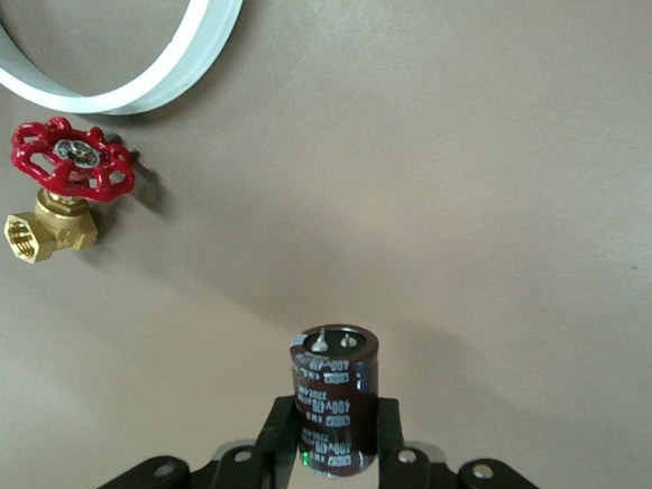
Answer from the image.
Prompt: The dark capacitor located at [333, 398]: how wide (meters)?
Response: 0.028

Prompt: How far away from the viewer does the red-handled brass valve located at [60, 185] sit (meters)?
Response: 0.189

Prompt: The dark capacitor located at [333, 398] — real length (meters)?
Response: 0.052

Prompt: How far is the dark capacitor located at [333, 398] from where the picture was taken (meters)?
Response: 0.139

